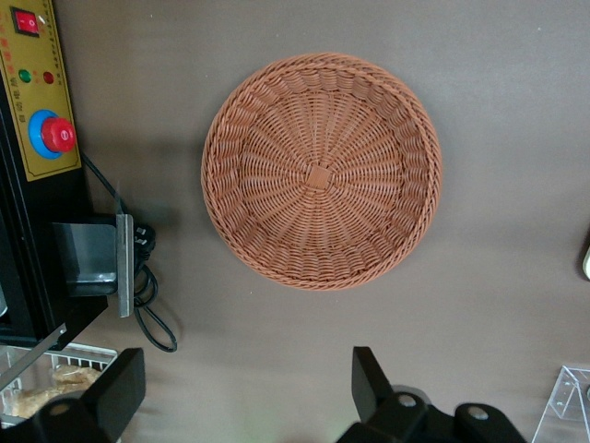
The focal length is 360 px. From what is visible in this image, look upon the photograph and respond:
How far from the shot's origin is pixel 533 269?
51.0cm

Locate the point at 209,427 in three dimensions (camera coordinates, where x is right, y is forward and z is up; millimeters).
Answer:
(-164, 665, -377)

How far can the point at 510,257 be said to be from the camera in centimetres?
50.6

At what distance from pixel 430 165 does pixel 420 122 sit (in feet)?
0.17

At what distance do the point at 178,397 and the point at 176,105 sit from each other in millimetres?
505

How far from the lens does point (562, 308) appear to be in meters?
0.53

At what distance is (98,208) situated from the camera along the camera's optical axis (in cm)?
53.1

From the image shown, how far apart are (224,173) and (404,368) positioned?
42.2cm

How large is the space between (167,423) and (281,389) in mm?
240

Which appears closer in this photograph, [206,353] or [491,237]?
[491,237]

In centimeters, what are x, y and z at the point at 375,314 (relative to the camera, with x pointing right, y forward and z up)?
(12.1, 55.5, -13.7)

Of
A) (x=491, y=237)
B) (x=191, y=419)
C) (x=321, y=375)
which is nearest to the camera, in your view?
(x=491, y=237)

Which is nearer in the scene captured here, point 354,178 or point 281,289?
point 354,178

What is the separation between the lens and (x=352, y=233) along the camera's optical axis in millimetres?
500

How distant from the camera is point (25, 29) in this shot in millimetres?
397

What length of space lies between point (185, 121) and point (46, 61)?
6.70 inches

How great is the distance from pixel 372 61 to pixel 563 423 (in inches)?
25.71

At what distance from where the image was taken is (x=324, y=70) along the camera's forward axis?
1.309ft

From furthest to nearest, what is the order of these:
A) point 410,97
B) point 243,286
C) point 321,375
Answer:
point 321,375, point 243,286, point 410,97

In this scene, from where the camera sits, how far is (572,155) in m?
0.45

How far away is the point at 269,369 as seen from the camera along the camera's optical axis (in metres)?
0.61

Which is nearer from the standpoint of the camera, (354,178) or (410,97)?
(410,97)

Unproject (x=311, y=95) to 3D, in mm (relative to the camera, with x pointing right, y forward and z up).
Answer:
(17, 441, 161)
